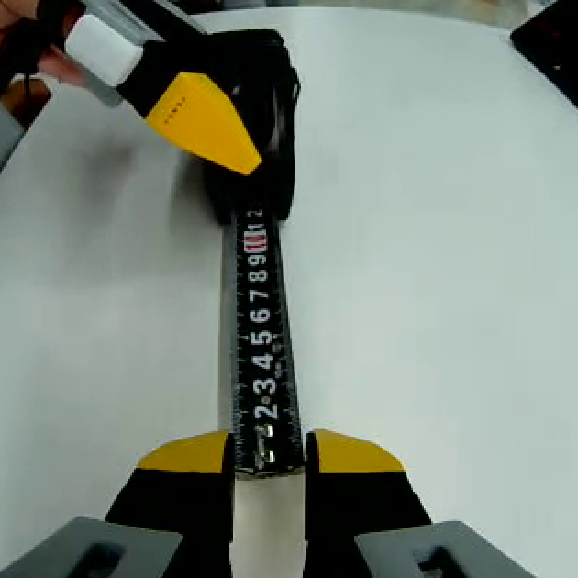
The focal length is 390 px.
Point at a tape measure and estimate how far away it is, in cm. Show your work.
Pixel: (263, 397)
Endpoints: (233, 345), (288, 340)
Apparent size = √((288 − 233)² + (345 − 340)²) = 55 px
Actual size ≈ 1.9 cm
Distance from the camera = focal length × actual size / apparent size = 390 × 1.9 / 55 = 13.5 cm
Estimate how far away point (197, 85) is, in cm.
14.1
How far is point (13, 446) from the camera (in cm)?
12.9
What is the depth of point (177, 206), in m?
0.219
